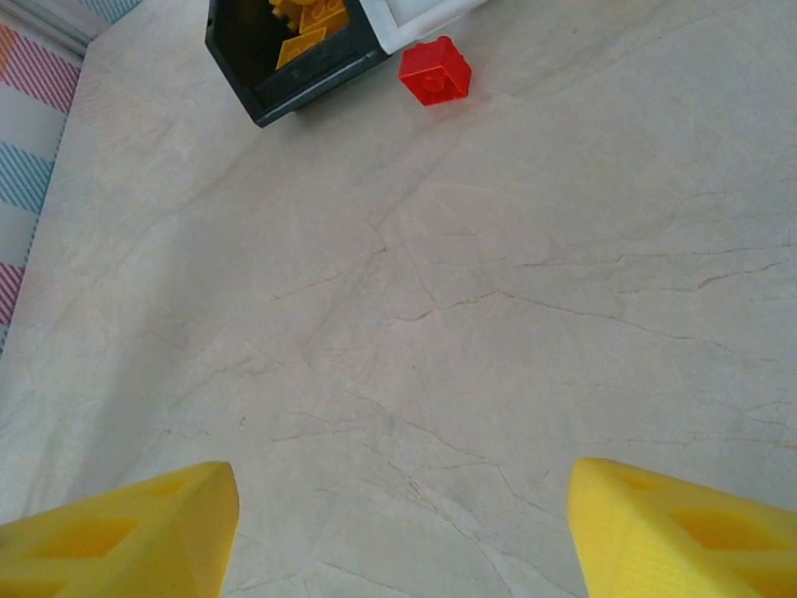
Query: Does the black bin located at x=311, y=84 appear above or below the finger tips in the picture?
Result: Above.
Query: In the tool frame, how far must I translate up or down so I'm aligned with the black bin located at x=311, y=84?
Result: Up by 5.8 cm.
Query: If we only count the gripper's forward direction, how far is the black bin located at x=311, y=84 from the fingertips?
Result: 30.0 cm.
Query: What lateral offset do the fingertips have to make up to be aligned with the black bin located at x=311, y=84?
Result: Left by 5.9 cm.
